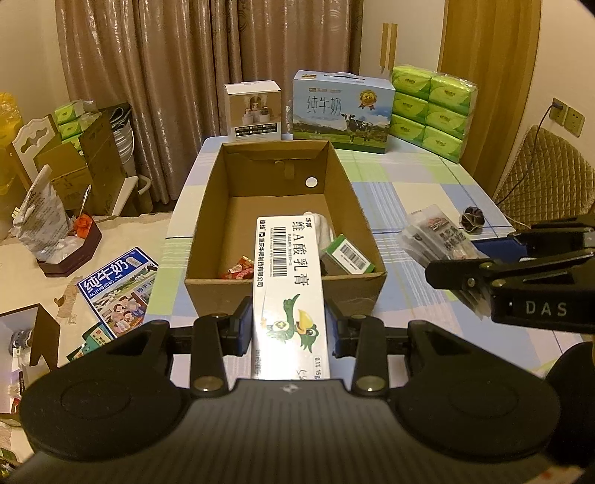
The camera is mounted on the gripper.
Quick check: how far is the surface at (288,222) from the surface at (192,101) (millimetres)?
About 1590 mm

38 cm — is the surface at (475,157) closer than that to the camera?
No

